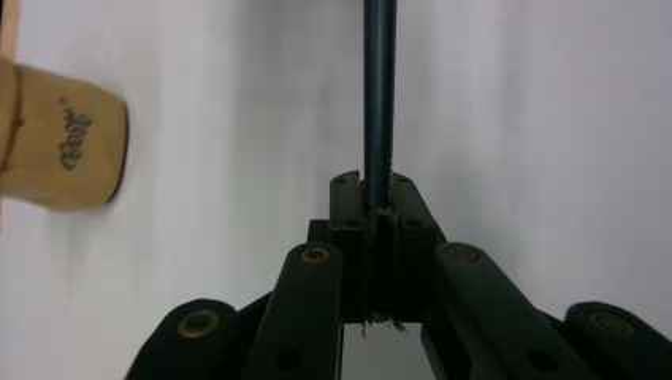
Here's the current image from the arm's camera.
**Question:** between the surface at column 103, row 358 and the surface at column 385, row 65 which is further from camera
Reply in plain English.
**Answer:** The farther one is the surface at column 103, row 358.

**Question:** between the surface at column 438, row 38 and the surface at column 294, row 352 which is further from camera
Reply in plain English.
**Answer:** The farther one is the surface at column 438, row 38.

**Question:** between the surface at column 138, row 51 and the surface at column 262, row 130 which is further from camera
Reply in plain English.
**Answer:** The farther one is the surface at column 138, row 51.

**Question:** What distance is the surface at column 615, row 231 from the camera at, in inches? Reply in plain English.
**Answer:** The depth is 4.2 inches.

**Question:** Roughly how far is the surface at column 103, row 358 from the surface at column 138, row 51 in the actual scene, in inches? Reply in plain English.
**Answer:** They're about 7.9 inches apart.

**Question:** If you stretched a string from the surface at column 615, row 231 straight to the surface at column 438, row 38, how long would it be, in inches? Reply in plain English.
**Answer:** Somewhere around 3.8 inches.

